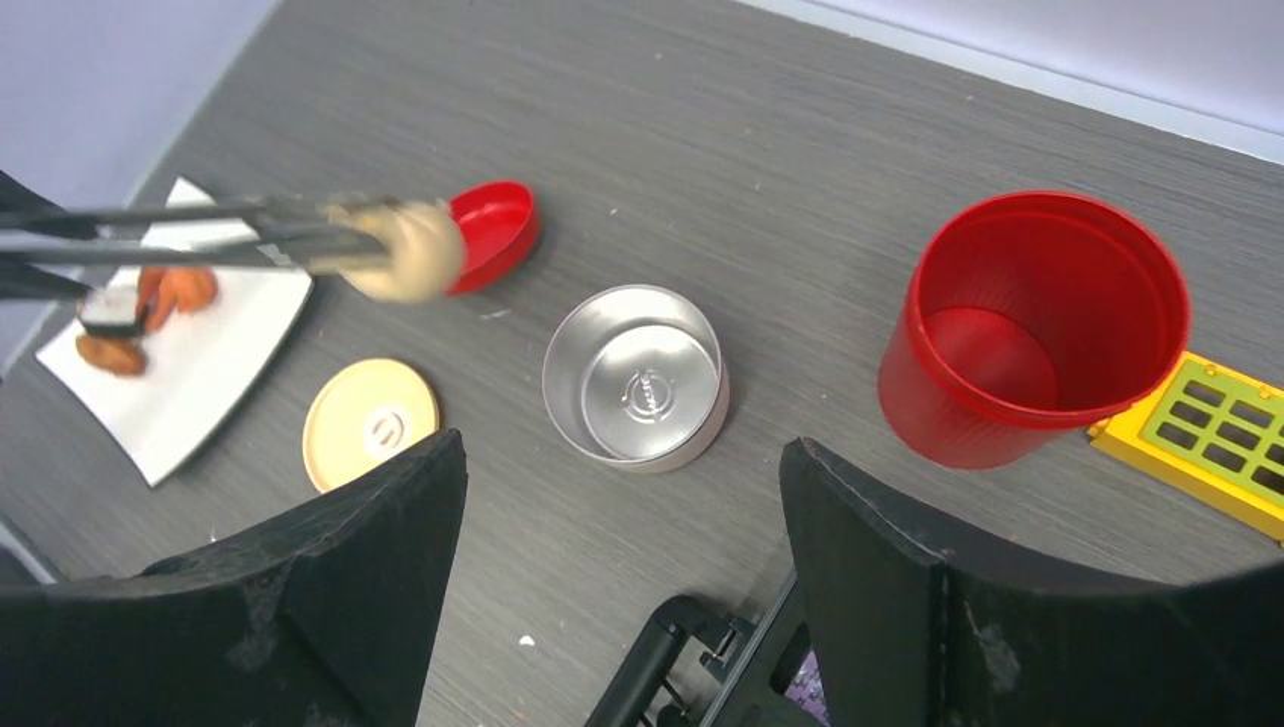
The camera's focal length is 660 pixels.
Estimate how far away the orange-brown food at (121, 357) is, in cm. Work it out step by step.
Actual size ~ 6.3 cm
Opposite edges: (77, 352), (148, 361)
Size in the image = sqrt((148 - 77)**2 + (361 - 352)**2) = 72 px
Depth = focal length * actual size / size in the image = 660 * 6.3 / 72 = 57.8 cm
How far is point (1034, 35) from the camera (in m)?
0.457
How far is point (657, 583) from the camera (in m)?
0.432
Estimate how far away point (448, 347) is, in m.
0.519
